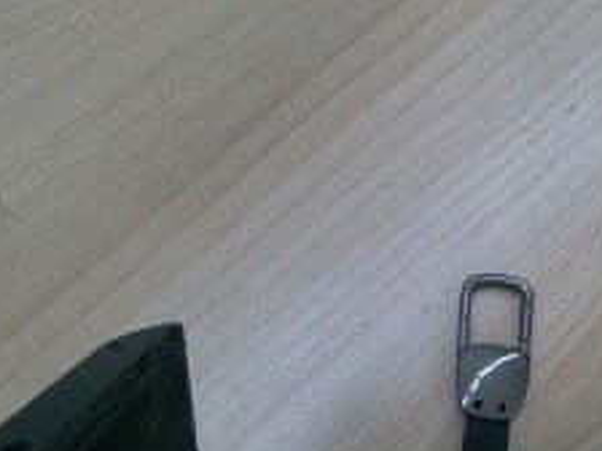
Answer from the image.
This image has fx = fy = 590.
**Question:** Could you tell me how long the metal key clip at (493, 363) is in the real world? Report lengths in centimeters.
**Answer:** Around 4.2cm.

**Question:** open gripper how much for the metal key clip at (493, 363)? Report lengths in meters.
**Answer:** Around 0.020m.

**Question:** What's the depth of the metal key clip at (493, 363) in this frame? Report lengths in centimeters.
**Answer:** Around 16.4cm.

